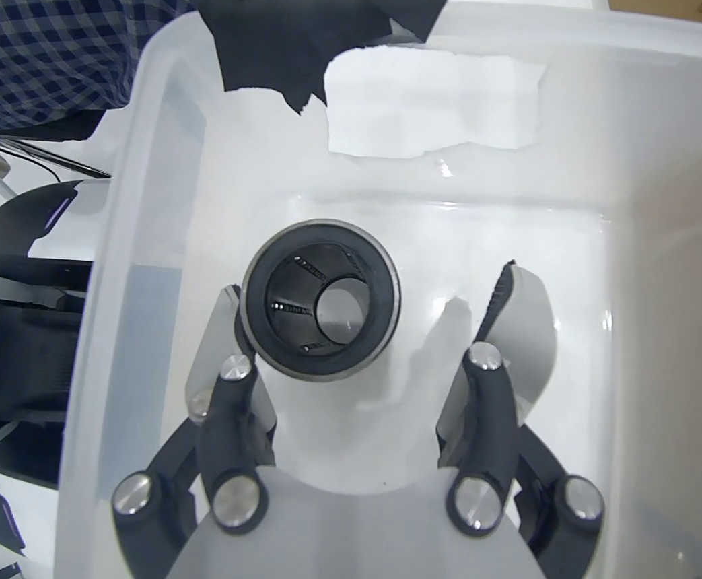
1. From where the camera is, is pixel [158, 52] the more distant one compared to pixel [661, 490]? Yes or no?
No.
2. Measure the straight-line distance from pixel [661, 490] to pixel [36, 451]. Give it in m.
0.732
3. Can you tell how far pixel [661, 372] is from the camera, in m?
0.119
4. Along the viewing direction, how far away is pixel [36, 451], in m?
0.487
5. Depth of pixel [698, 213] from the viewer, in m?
0.103
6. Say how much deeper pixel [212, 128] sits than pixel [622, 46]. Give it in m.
0.044
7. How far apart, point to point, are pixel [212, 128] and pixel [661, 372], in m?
0.200
